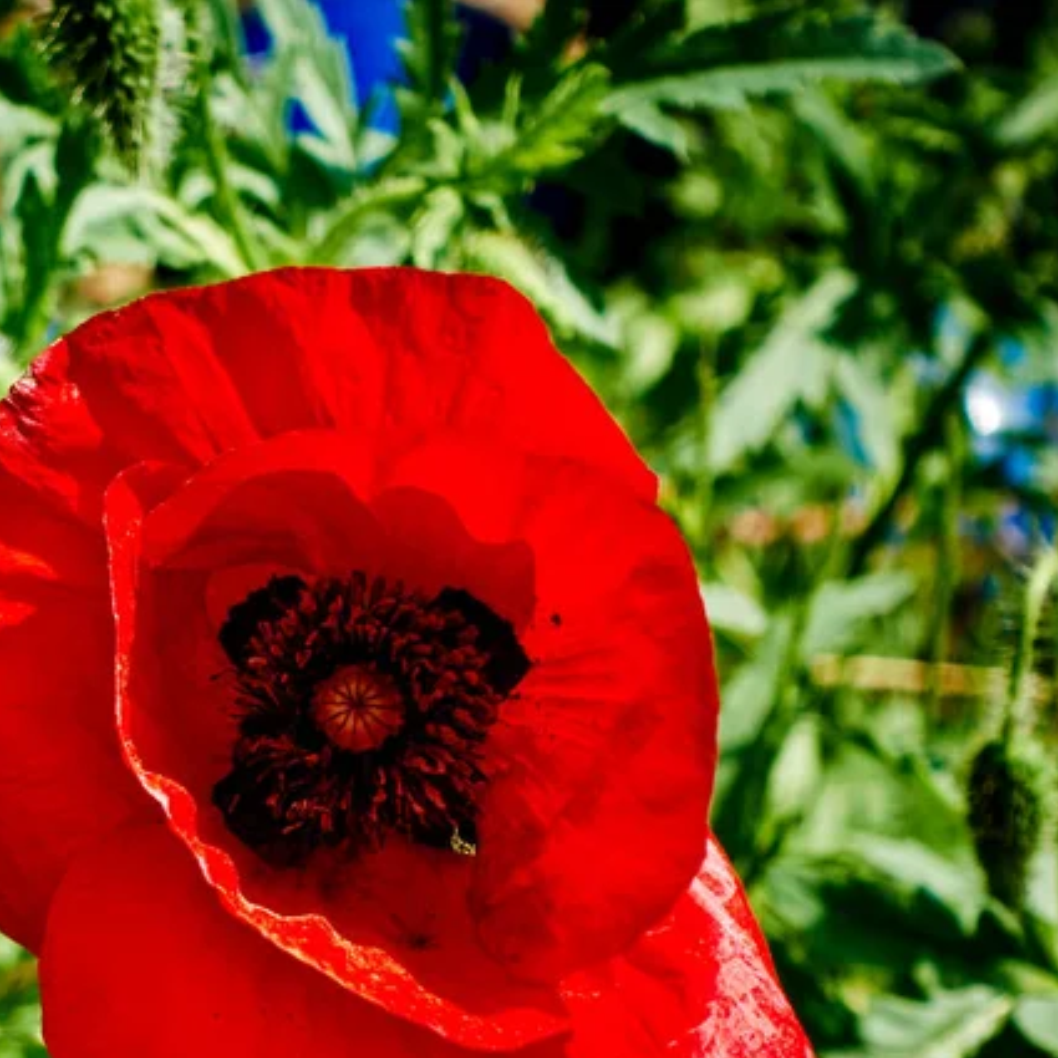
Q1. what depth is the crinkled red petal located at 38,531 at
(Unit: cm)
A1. It's 16.3 cm away.

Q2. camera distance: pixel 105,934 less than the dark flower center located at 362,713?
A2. yes

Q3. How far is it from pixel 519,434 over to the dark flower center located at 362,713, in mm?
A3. It comes to 36 mm.

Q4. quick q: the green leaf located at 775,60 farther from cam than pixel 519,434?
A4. yes

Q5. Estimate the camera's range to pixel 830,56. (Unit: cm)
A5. I'd estimate 21.1 cm.

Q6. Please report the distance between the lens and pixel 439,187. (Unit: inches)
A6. Maybe 7.9 in.

